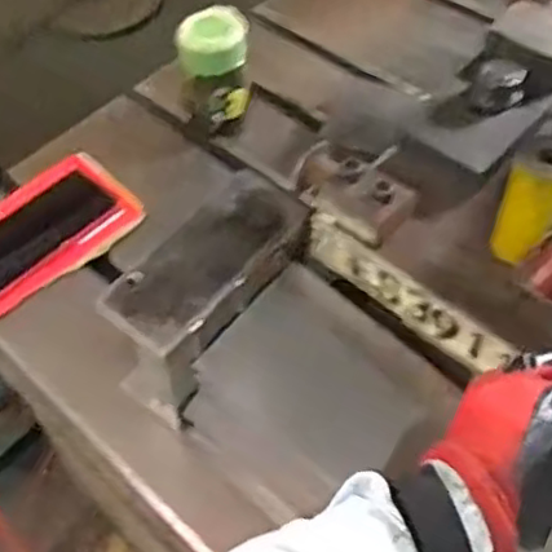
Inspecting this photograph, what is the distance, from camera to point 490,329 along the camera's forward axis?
1.788 feet

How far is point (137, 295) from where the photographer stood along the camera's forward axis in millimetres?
567

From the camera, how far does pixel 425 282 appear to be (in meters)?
0.571

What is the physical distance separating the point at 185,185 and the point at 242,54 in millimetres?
150

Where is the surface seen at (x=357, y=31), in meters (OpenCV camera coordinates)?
(0.107, -0.320, 1.007)

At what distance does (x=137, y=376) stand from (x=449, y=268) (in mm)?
287

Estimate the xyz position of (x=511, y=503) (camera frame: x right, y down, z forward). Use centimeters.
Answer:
(10.8, 10.4, 36.6)

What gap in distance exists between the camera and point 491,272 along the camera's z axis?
57.5cm

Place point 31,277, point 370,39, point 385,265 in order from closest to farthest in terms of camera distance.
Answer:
point 385,265
point 31,277
point 370,39

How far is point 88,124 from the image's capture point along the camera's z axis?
2.808 ft

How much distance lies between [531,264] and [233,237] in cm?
21.9

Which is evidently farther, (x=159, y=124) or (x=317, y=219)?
(x=159, y=124)

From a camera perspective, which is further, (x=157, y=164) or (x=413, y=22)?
(x=413, y=22)

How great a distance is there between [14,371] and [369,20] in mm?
630

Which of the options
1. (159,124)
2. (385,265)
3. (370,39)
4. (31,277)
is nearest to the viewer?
(385,265)

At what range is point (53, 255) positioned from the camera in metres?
0.749

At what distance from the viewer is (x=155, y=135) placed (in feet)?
2.689

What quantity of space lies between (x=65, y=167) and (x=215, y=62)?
191mm

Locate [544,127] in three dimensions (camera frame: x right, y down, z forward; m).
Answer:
(0.233, -0.129, 0.672)

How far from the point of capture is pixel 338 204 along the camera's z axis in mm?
578

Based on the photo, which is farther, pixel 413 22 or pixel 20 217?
pixel 413 22

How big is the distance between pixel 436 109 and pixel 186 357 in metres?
0.296

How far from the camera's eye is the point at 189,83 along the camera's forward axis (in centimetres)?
81.5
